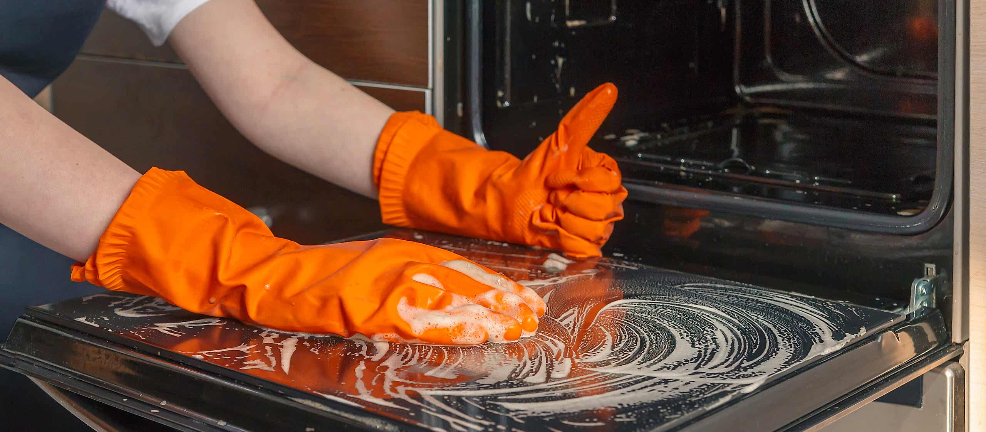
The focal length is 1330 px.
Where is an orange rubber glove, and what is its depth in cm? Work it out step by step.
Pixel: (297, 275)
Opposite edges: (104, 236), (534, 319)
Apparent size = √((534 − 104)² + (319 − 236)²) = 438 px
Actual size ≈ 29.0 cm
Depth = focal length × actual size / apparent size = 1330 × 29.0 / 438 = 88.1 cm
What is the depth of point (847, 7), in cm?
121.2
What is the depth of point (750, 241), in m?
1.060
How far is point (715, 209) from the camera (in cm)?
107.2
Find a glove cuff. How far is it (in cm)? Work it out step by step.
Pixel: (124, 235)
Opposite edges: (96, 284), (162, 170)
Apparent size = √((162 − 96)² + (284 − 170)²) = 132 px
Actual size ≈ 8.8 cm
Depth = focal length × actual size / apparent size = 1330 × 8.8 / 132 = 88.7 cm
